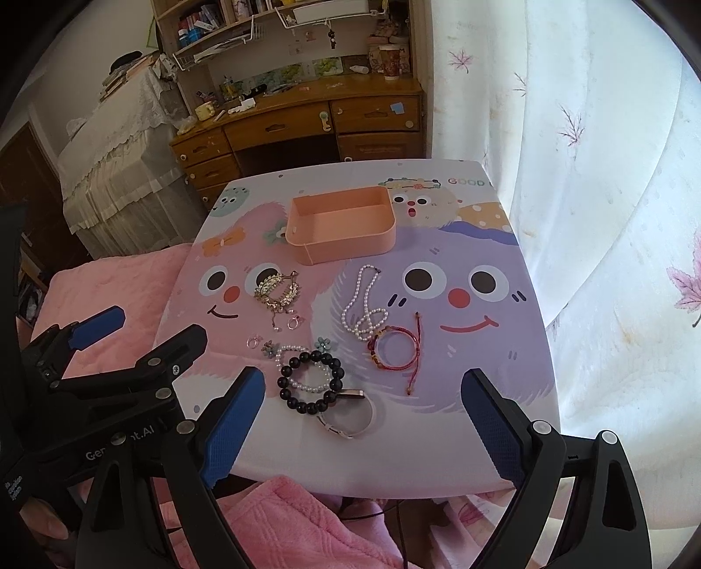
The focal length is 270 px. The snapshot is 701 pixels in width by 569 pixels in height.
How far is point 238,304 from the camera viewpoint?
41.4cm

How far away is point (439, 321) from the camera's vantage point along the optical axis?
1.177 feet

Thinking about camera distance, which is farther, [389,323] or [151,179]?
[151,179]

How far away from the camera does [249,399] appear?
98 millimetres

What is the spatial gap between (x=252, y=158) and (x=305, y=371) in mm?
1211

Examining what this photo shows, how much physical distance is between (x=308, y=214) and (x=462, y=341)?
36.0 cm

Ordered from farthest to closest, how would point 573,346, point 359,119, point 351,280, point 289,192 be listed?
point 359,119
point 289,192
point 351,280
point 573,346

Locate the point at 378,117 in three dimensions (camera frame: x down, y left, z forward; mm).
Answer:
(-706, -63, 857)

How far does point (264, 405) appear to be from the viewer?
32.5 cm

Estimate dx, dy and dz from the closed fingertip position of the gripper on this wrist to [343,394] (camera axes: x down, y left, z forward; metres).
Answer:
(0.075, 0.023, 0.176)

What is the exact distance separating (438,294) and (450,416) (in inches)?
6.85

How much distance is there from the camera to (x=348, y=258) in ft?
1.421

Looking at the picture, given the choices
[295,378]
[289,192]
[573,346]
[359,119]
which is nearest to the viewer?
[573,346]

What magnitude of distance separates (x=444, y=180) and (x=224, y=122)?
98.3cm

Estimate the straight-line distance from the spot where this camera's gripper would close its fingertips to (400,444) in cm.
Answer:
20.8

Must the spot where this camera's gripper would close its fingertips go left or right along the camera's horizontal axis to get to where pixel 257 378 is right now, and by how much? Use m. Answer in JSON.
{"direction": "left", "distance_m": 0.046}

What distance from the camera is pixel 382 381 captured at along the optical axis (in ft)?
1.072

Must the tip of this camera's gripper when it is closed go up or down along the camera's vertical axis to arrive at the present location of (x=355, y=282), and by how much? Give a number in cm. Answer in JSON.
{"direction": "up", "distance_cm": 6.5}

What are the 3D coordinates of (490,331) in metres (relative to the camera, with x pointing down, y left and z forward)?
(0.043, -0.177, 0.341)

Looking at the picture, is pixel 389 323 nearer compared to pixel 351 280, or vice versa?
pixel 389 323

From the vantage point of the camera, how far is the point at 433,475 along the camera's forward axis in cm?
25.8

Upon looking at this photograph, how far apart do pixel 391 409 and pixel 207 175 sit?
1.384 meters

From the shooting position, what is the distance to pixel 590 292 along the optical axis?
8.52 inches

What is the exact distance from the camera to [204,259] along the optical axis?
0.485 metres

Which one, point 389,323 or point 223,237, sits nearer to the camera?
point 389,323

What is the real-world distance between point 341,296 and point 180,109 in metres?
1.511

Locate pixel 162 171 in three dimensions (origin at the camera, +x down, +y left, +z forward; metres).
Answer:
(-0.683, 1.057, 1.003)
